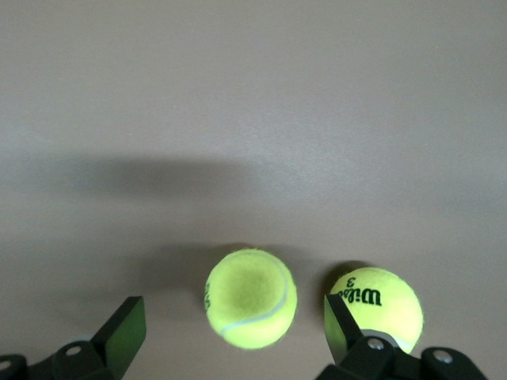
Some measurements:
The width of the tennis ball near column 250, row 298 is 2.6 in.
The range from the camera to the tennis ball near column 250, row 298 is 7.8 in.
